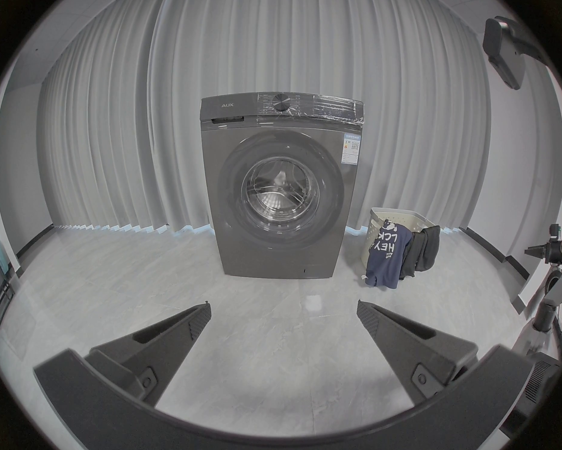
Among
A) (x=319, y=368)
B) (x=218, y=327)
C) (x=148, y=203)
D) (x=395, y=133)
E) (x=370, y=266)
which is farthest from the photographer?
(x=148, y=203)

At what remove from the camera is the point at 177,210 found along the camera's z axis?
1.185 m

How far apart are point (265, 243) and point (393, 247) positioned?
1.968 ft

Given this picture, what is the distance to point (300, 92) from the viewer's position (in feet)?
2.678

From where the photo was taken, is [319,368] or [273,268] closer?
[319,368]

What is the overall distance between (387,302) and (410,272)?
20.9 centimetres

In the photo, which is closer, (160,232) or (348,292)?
(348,292)

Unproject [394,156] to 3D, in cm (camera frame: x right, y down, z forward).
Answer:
(87.3, -53.0, 98.4)

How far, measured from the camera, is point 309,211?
0.624 meters

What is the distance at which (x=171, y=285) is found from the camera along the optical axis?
0.729 metres

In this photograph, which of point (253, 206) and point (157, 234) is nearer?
point (253, 206)

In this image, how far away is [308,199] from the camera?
60.3 centimetres

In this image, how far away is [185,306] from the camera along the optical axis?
2.072ft

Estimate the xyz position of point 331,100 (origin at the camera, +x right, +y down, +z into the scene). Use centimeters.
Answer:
(17.3, -42.8, 43.6)

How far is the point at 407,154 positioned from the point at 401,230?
861 mm

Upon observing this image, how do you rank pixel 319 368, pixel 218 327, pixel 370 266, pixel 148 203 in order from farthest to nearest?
pixel 148 203, pixel 370 266, pixel 218 327, pixel 319 368

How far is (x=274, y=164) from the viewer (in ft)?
1.837

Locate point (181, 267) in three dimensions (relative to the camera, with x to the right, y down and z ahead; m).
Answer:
(-0.621, 0.266, 0.860)

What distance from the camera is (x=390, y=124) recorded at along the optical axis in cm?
91.1

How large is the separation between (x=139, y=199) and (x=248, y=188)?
48.61 inches

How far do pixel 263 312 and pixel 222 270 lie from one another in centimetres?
36.6

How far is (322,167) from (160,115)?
1.214 meters

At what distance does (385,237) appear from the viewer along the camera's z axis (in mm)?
661
